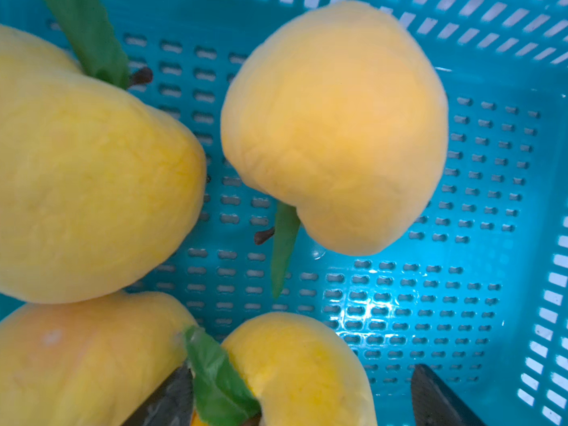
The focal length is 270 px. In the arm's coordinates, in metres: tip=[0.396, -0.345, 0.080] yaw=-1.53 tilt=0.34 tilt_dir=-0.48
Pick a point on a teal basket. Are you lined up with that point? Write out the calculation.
Teal basket: at (518, 294)
Spot straight below the gripper: (293, 375)
Offset right in the image ≈ 0.147 m
Offset up in the image ≈ -0.004 m
Image right, in the arm's axes = (cos(yaw), sin(yaw)) = (cos(-1.53), sin(-1.53)) = (0.041, -0.999)
Image up, in the arm's axes = (-sin(yaw), cos(yaw)) = (0.999, 0.041)
Move = offset right × image right + offset up × image up = 0.147 × (0.041, -0.999) + (-0.004) × (0.999, 0.041) = (0.002, -0.147) m
Goal = tip + move = (0.396, -0.345) + (0.002, -0.147) = (0.398, -0.492) m
Distance to move = √(0.002² + (-0.147)²) = 0.147 m
Lined up (within 0.02 m)? 0.147 ≥ 0.02, so no
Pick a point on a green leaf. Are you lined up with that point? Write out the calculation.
Green leaf: at (73, 3)
Spot straight below the gripper: (293, 375)
Offset right in the image ≈ -0.058 m
Offset up in the image ≈ 0.108 m
Image right, in the arm's axes = (cos(yaw), sin(yaw)) = (cos(-1.53), sin(-1.53)) = (0.041, -0.999)
Image up, in the arm's axes = (-sin(yaw), cos(yaw)) = (0.999, 0.041)
Move = offset right × image right + offset up × image up = -0.058 × (0.041, -0.999) + 0.108 × (0.999, 0.041) = (0.106, 0.062) m
Goal = tip + move = (0.396, -0.345) + (0.106, 0.062) = (0.502, -0.283) m
Distance to move = √(0.106² + 0.062²) = 0.123 m
Lined up (within 0.02 m)? 0.123 ≥ 0.02, so no
